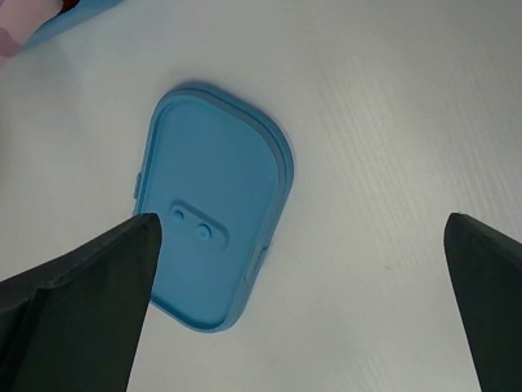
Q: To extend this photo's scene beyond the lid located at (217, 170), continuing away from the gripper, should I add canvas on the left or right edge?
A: Left
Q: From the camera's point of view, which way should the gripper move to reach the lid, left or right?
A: Left
